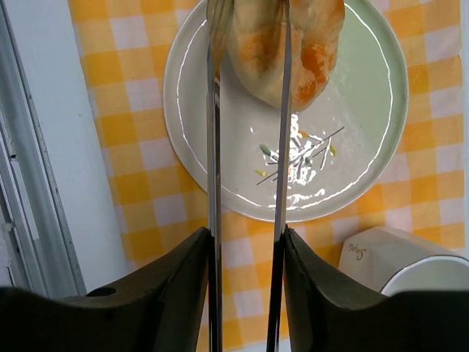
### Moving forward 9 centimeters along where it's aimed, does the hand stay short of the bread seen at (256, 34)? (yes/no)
Yes.

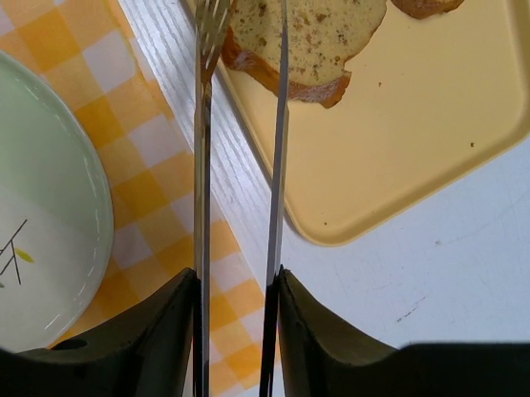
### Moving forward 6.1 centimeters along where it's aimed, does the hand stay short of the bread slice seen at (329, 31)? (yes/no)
Yes.

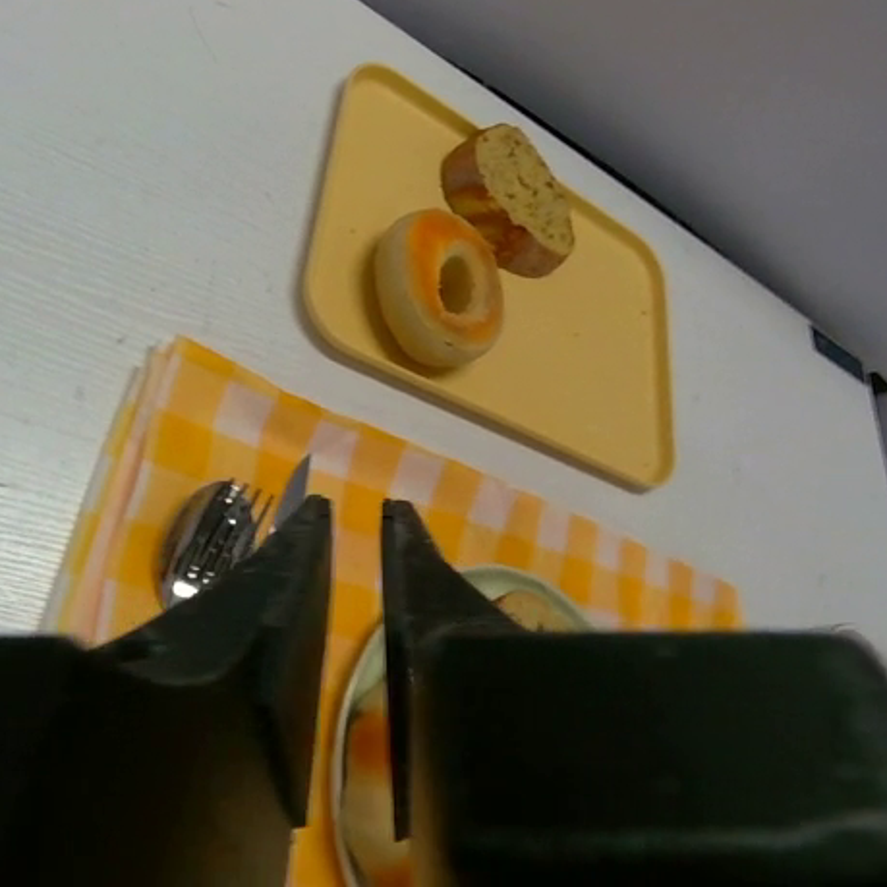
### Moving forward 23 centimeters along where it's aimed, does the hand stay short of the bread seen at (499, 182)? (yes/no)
Yes.

